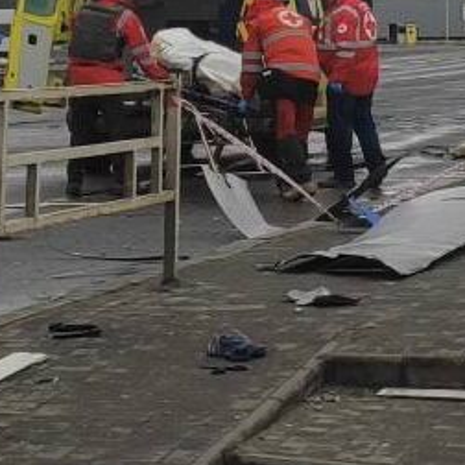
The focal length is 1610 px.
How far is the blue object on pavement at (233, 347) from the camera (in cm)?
641.4
